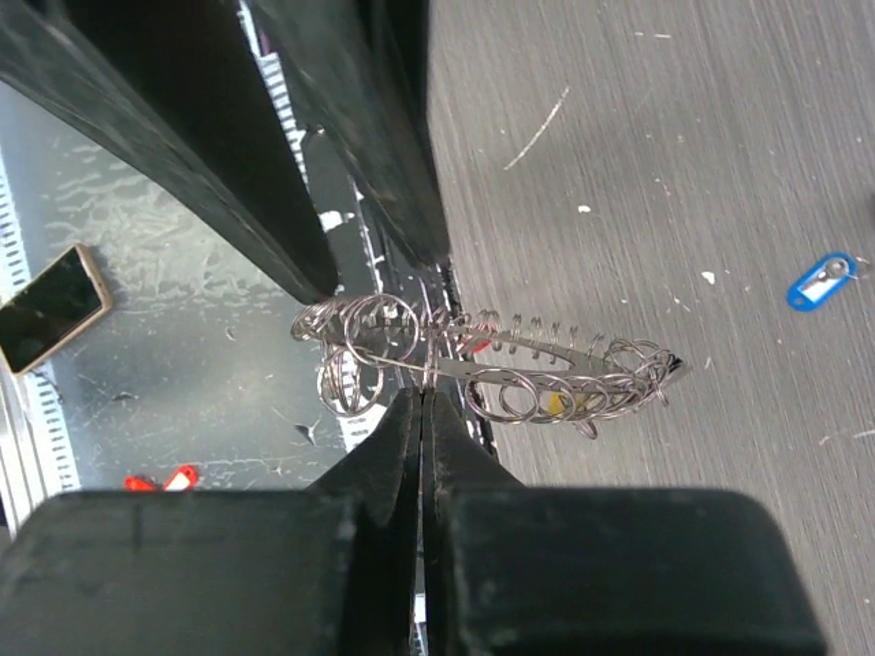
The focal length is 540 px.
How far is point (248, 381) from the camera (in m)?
0.520
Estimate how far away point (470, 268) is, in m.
0.452
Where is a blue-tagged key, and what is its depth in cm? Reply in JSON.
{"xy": [830, 274], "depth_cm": 37.6}
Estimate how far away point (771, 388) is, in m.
0.393
